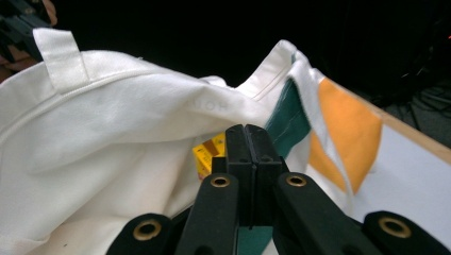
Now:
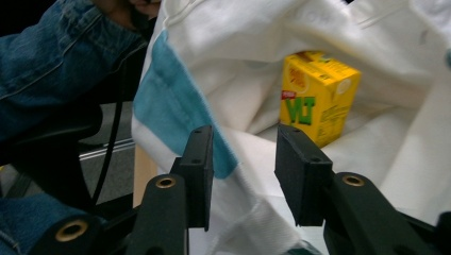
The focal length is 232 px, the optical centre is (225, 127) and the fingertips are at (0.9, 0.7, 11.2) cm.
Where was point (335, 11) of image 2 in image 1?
[231, 98]
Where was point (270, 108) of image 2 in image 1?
[188, 183]
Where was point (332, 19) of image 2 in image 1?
[230, 105]
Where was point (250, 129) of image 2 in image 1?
[170, 208]
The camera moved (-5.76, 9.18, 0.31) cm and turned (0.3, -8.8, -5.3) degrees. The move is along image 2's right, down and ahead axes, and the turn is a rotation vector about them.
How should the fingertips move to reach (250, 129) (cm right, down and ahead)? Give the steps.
Match in image 1: (170, 208)
Lens distortion: small
Corrected for the turn = (170, 208) rotated by (-0.3, 8.8, 5.3) degrees = (199, 204)
Parallax in y = 204 - 129 = 75 px
Pixels from centre = 204 - 127 = 77 px
Depth = (focal length · move down - pixels from centre · move ahead) / parallax = (232 · 9.18 - 77 · 0.31) / 75 = (2129.76 - 23.87) / 75 = 2105.89 / 75 = 28.1 cm
Right of the camera = (x - centre x) · depth / focal length = (250 - 225) · 28.1 / 232 = 3.0 cm
Down from the camera = (y - centre y) · depth / focal length = (129 - 127) · 28.1 / 232 = 0.2 cm
Offset = (right, down, depth) - fingertips = (3.0, 0.2, 28.1) - (0.9, 0.7, 11.2) = (2.1, -0.5, 16.9) cm
Between the fingers? no
